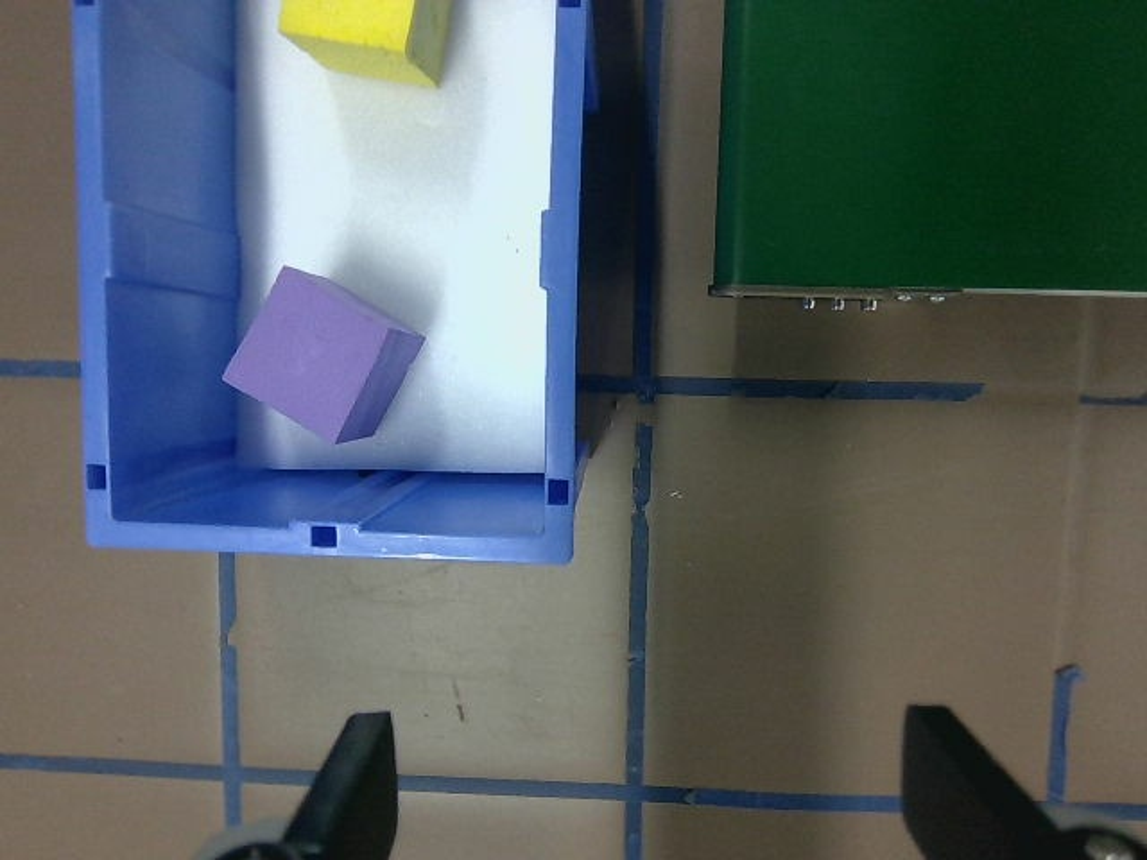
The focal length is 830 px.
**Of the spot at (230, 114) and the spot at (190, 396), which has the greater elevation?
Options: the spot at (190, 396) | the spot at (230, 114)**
the spot at (190, 396)

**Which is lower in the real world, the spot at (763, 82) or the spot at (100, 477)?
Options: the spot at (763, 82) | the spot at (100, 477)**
the spot at (763, 82)

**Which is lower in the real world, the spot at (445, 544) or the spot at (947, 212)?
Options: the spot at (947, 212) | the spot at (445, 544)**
the spot at (947, 212)

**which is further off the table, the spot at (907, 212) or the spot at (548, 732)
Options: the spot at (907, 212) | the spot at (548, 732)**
the spot at (907, 212)

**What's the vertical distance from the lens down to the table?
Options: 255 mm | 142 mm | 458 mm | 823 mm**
458 mm

